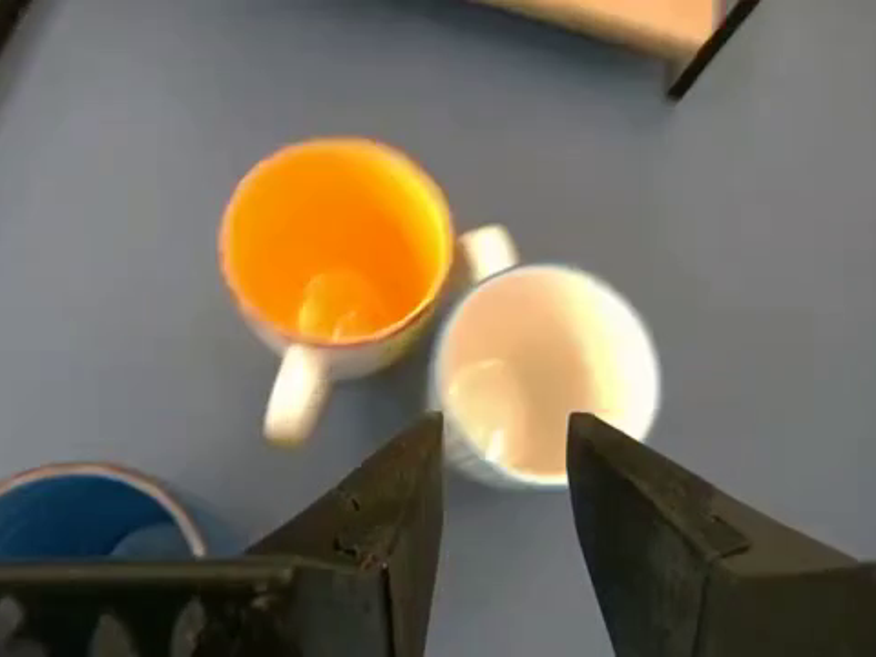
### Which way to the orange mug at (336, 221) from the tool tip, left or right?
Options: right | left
left

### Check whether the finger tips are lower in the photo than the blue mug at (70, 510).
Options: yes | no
no

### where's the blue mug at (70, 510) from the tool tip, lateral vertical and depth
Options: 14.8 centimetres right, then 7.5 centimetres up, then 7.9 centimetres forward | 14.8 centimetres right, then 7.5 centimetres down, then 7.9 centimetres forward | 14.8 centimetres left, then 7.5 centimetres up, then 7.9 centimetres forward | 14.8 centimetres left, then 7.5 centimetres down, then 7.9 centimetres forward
14.8 centimetres left, then 7.5 centimetres down, then 7.9 centimetres forward

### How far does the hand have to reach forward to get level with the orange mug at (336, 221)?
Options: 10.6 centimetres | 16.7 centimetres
16.7 centimetres

